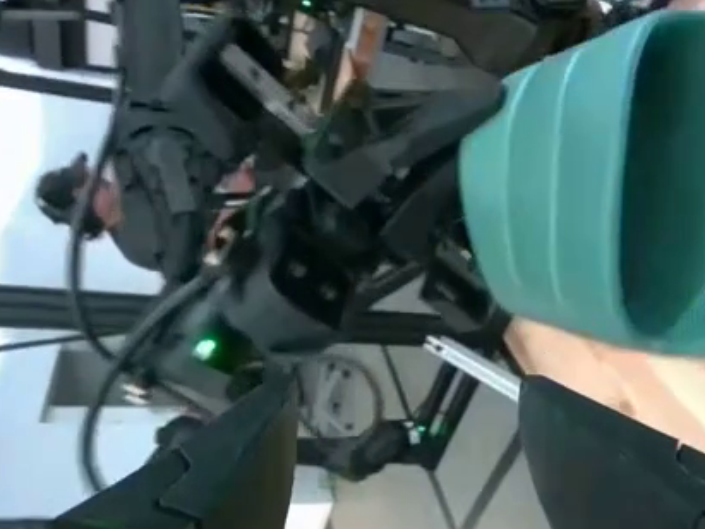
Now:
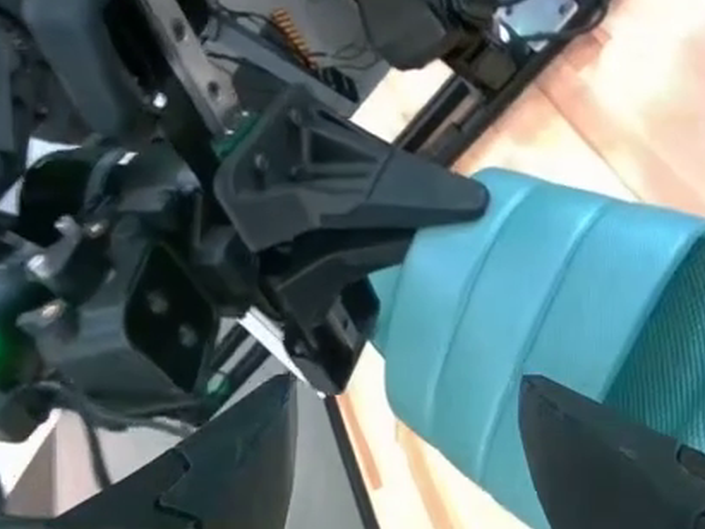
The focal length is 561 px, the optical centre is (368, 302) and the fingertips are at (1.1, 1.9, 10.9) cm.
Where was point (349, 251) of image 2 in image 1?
[425, 184]
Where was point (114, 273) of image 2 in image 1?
[263, 256]
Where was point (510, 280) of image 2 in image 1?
[530, 148]
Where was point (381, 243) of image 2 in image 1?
[443, 165]
